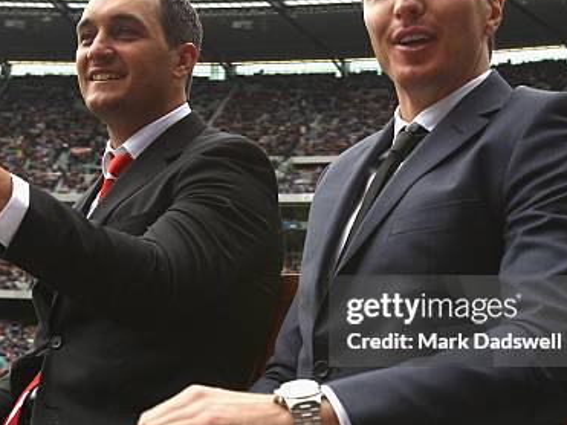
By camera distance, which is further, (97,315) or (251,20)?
(251,20)

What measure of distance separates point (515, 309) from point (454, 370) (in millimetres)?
186

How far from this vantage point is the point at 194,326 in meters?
2.77

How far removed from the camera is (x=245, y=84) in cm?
5252

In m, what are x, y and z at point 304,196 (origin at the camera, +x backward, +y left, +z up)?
(-46.13, -0.92, 0.69)

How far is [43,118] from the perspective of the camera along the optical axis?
53.2m

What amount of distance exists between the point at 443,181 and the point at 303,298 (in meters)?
0.44

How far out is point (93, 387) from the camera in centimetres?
270

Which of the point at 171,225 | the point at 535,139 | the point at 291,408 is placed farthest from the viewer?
the point at 171,225

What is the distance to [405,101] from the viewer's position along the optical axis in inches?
97.3

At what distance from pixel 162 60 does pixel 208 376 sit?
3.30 feet

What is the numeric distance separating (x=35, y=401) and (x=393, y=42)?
1331 millimetres

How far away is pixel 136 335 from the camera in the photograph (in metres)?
2.71

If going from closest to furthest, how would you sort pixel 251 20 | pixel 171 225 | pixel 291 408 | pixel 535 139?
pixel 291 408, pixel 535 139, pixel 171 225, pixel 251 20

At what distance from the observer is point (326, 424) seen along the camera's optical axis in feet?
5.91

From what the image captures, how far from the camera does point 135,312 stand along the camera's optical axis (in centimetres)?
251

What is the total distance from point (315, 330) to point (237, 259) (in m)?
0.55

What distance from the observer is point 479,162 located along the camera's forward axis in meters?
2.18

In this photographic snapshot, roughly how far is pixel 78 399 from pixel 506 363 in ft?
4.19

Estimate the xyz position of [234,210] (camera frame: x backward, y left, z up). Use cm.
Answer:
(-284, 13, 1)

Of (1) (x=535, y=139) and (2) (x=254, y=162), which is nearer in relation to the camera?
(1) (x=535, y=139)

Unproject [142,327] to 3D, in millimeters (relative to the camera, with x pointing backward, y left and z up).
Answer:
(-2634, 349, -287)

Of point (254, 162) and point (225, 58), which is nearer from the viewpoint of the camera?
point (254, 162)
